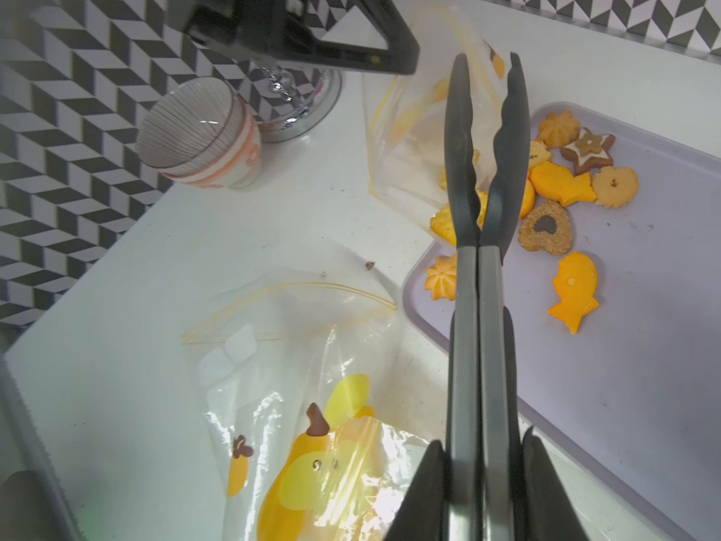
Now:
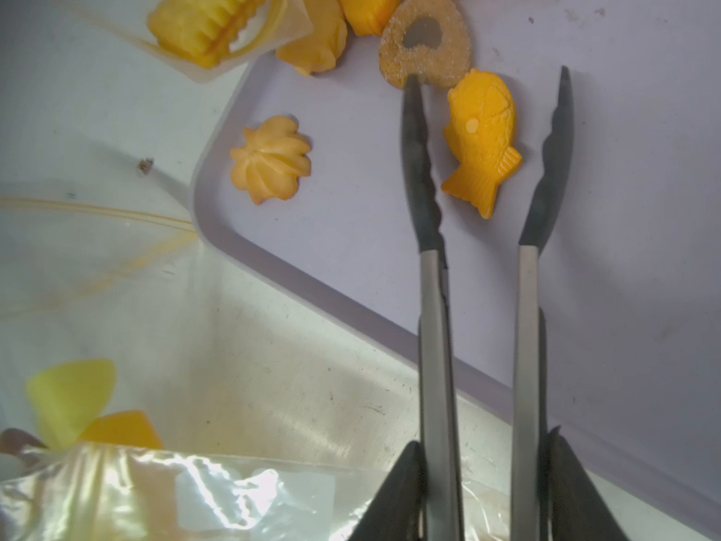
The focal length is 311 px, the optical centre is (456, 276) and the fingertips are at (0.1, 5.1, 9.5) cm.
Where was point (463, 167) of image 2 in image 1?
[562, 303]
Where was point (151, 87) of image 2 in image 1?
[380, 223]
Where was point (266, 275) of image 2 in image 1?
[437, 343]
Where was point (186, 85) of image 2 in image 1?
[403, 225]
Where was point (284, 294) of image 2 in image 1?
[446, 357]
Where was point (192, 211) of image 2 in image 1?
[400, 299]
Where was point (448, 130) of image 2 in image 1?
[556, 280]
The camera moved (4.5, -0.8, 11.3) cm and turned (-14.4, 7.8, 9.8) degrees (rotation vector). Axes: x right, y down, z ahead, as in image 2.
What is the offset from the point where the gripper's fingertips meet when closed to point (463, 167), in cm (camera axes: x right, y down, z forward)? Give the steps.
Match in image 1: (562, 303)
Lens distortion: small
Corrected for the turn = (562, 303) rotated by (14.4, -7.8, -9.8) degrees = (514, 210)
Shift in x = 514 - 463 = 51 px
Pixels from centre = 514 - 456 = 58 px
Depth = (focal length * move right - pixels from centre * move ahead) / shift = (311 * 4.5 - 58 * 11.3) / 51 = (1399.5 - 655.4) / 51 = 744.1 / 51 = 14.6 cm
Right of the camera ~ 0.4 cm
Down from the camera ~ -4.8 cm
From the fingertips = (right, down, depth) - fingertips = (0.4, -4.8, 14.6) - (0.1, 5.1, 9.5) = (0.3, -9.9, 5.1) cm
Would the fingertips close on that exact spot? no
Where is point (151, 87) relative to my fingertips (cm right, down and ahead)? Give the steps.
Match in image 1: (380, 223)
Lens distortion: small
Corrected for the turn = (380, 223) rotated by (14.4, -7.8, -9.8) degrees = (309, 153)
Shift in x = 309 - 151 = 158 px
Pixels from centre = 309 - 456 = -147 px
Depth = (focal length * move right - pixels from centre * move ahead) / shift = (311 * 4.5 - (-147) * 11.3) / 158 = (1399.5 - (-1661.1)) / 158 = 3060.6 / 158 = 19.4 cm
Right of the camera ~ -19.1 cm
Down from the camera ~ -11.0 cm
From the fingertips = (right, down, depth) - fingertips = (-19.1, -11.0, 19.4) - (0.1, 5.1, 9.5) = (-19.2, -16.1, 9.9) cm
Would the fingertips close on that exact spot? no
